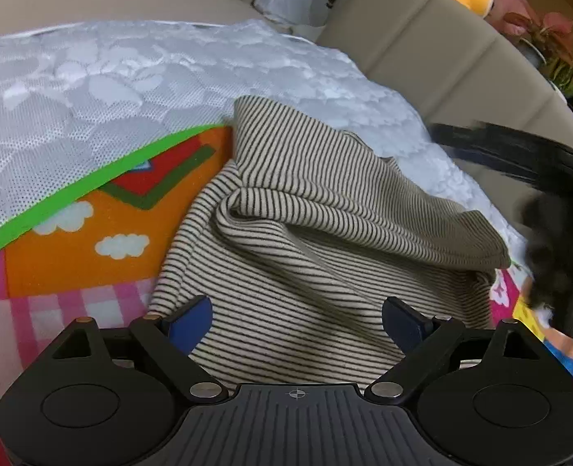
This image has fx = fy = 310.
Prompt: How much larger is the depth of the beige headboard near (x=438, y=49) than that of the colourful play mat near (x=102, y=217)?
Options: 88.2 centimetres | 19.6 centimetres | 41.6 centimetres
Response: 41.6 centimetres

Prompt: Could you estimate how far the bed near (x=89, y=90) is from the camera?
Options: 35.2 centimetres | 62.0 centimetres | 109.5 centimetres | 19.9 centimetres
Response: 19.9 centimetres

Prompt: How far from the camera would you say point (x=99, y=143) is?
Options: 59.5 centimetres | 32.8 centimetres | 18.1 centimetres
Response: 18.1 centimetres

Prompt: What is the distance between the beige headboard near (x=438, y=49) and the bed near (x=89, y=90), measured point to point?
Options: 138.9 centimetres | 70.8 centimetres
Response: 70.8 centimetres

